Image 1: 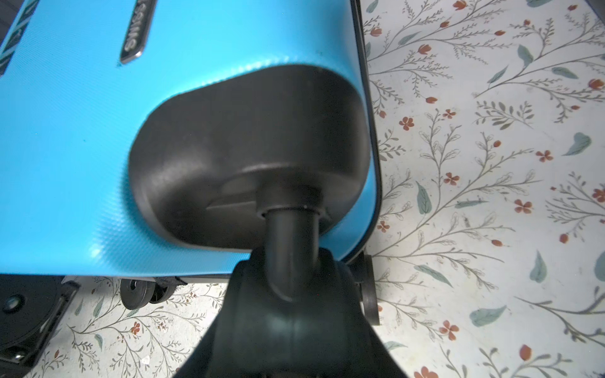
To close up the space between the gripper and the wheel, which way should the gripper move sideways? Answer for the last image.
Left
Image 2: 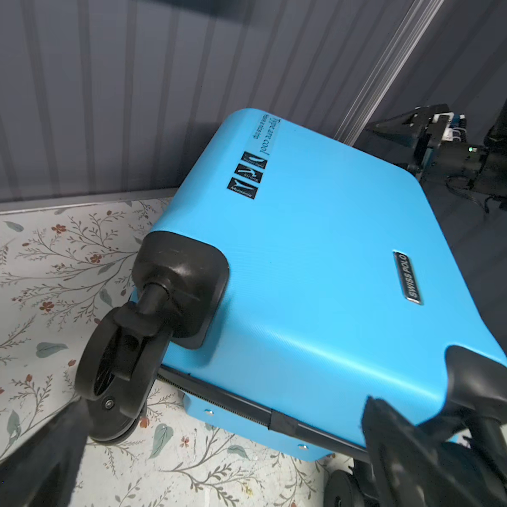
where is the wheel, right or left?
Right
